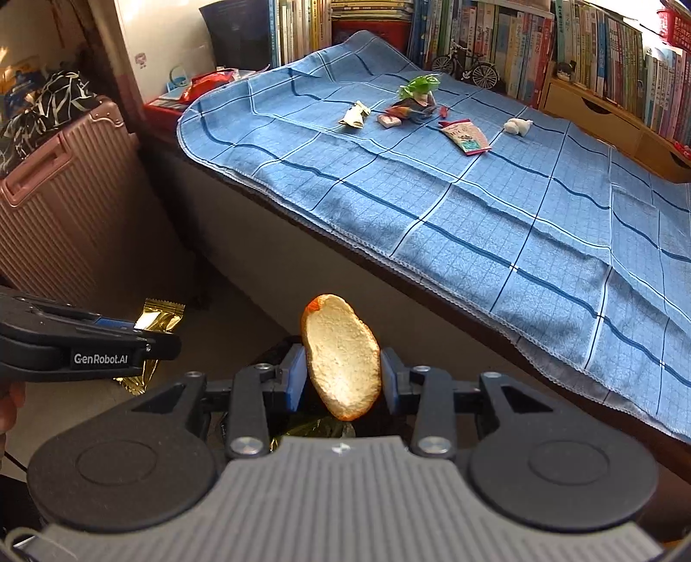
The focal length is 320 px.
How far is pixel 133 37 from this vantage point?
1.515 feet

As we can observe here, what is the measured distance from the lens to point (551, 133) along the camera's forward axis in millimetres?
470

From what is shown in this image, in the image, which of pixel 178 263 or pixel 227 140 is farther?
pixel 178 263

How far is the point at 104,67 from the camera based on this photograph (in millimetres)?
503

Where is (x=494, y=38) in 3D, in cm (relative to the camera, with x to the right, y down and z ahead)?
(35.6, -55.3, 53.6)

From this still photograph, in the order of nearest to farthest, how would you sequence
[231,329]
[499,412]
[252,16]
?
[499,412] → [252,16] → [231,329]

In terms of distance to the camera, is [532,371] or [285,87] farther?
[285,87]

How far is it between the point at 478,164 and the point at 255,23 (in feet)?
1.853

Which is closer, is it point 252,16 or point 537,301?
point 537,301

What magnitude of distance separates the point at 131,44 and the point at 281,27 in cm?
35.8

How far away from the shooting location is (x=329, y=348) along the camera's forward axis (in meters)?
0.138

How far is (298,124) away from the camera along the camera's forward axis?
476 mm

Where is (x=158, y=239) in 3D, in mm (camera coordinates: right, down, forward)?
(-503, -99, 781)

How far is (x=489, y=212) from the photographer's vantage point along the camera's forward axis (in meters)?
0.332

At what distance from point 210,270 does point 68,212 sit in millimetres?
602

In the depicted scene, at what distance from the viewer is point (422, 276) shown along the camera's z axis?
0.950ft

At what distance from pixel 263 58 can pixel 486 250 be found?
0.626 m

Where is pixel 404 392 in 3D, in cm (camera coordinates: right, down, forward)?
(1.8, 3.5, 9.0)

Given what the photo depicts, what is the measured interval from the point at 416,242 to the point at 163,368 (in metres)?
0.952

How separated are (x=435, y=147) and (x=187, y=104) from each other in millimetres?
453

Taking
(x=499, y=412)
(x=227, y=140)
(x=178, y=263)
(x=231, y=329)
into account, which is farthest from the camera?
(x=231, y=329)

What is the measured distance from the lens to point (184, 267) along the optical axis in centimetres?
89.8

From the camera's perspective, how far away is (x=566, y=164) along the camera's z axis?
1.304 feet
